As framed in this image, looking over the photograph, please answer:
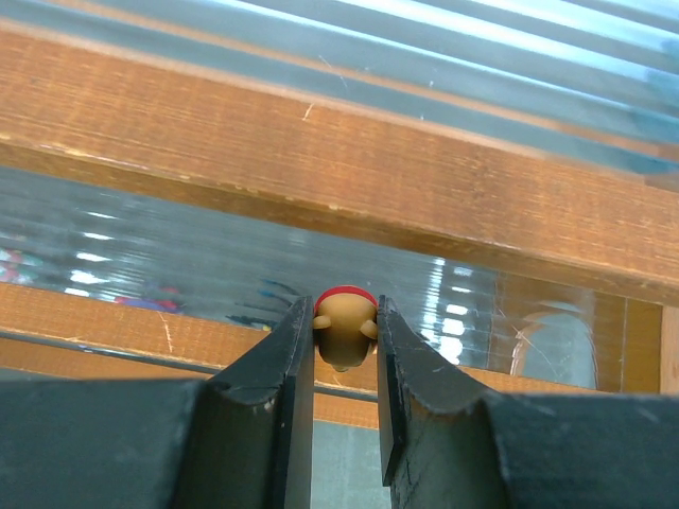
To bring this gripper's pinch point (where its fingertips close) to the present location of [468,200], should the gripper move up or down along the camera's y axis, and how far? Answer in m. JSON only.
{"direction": "up", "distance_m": 0.028}

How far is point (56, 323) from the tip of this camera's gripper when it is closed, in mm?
130

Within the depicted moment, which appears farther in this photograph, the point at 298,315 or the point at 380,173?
the point at 298,315

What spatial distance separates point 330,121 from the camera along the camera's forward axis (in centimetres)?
7.1

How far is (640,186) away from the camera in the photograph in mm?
77

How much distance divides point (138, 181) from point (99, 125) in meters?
0.010

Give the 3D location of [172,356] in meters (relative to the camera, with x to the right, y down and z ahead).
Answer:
(-0.075, 0.044, 0.179)

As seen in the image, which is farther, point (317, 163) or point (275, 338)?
point (275, 338)

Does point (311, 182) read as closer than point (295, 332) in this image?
Yes

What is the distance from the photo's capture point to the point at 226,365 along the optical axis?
0.181 metres

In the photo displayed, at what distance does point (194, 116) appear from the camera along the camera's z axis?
0.218ft

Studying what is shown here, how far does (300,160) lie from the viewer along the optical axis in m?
0.067

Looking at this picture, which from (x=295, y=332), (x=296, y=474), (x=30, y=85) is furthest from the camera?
(x=295, y=332)

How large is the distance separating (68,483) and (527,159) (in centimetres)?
7.8

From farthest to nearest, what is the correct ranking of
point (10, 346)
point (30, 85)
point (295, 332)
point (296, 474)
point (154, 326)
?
point (10, 346) > point (154, 326) > point (295, 332) > point (296, 474) > point (30, 85)

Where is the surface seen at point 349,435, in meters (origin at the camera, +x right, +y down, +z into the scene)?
(0.004, 0.147, 0.337)

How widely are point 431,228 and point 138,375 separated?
30.1cm

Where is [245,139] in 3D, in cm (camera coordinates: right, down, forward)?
(-1.6, -1.9, 6.7)

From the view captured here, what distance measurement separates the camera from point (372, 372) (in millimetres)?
183

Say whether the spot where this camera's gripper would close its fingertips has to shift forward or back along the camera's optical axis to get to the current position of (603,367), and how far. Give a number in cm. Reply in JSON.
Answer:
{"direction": "forward", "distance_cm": 7.3}

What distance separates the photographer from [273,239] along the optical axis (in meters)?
0.341

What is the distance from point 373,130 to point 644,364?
8.32 inches

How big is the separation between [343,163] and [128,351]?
15.6 cm

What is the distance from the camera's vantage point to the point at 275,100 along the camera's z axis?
0.070 m

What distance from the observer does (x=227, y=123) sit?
6.7 centimetres

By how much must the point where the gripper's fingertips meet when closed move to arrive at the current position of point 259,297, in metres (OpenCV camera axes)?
(-0.071, 0.015, 0.189)
